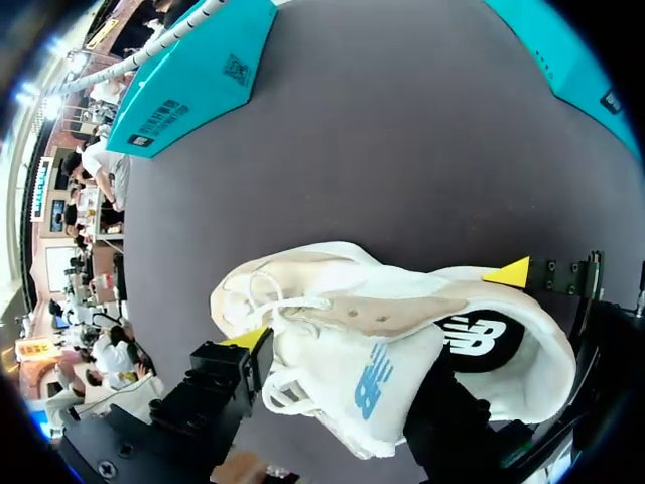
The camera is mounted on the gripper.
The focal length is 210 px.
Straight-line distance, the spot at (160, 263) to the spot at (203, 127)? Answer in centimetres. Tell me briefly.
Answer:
Straight line: 26.9cm.
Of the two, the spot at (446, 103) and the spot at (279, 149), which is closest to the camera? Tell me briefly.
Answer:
The spot at (446, 103), I think.
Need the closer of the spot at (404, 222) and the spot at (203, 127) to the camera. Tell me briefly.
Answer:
Should be the spot at (404, 222).
